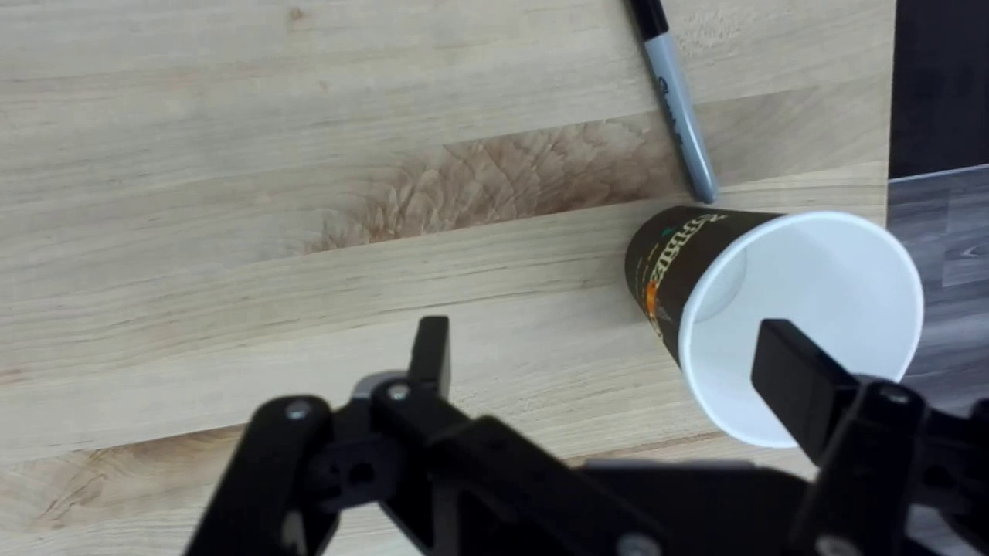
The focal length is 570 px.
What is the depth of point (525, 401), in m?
0.320
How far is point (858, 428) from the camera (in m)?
0.097
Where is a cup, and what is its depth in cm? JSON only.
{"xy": [743, 286], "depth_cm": 28.8}
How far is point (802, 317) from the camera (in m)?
0.250
